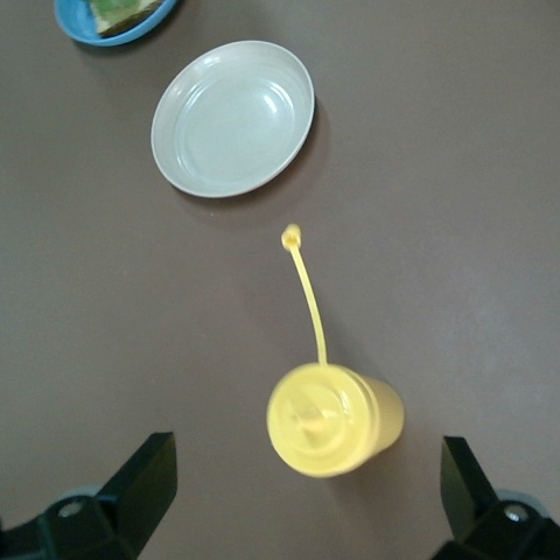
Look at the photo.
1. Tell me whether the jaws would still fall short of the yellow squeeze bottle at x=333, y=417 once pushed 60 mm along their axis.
yes
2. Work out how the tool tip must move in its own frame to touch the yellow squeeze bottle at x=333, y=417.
right 7 mm, then down 22 mm, then forward 77 mm
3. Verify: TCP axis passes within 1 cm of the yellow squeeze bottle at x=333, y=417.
no
